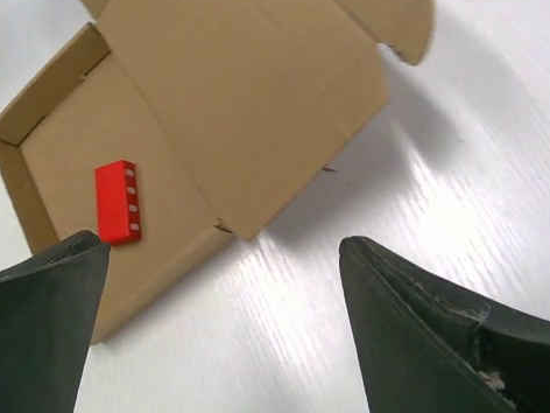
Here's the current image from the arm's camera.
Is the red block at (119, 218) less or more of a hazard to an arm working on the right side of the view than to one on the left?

Less.

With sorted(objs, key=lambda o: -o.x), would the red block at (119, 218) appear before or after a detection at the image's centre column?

After.

